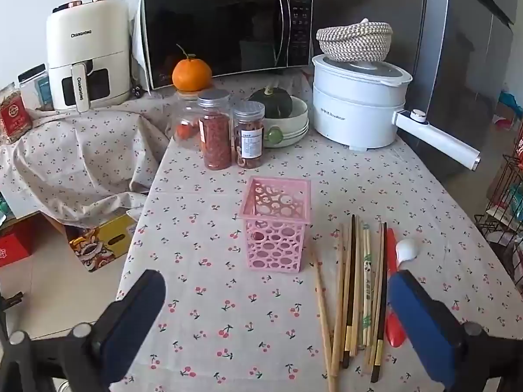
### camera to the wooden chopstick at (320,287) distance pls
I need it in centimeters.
32.0

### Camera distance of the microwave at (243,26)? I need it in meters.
0.563

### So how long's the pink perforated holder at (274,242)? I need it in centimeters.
11.9

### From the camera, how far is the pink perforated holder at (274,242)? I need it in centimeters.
30.6

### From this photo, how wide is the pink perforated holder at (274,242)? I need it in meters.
0.066

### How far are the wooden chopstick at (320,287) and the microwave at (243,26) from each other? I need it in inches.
23.8

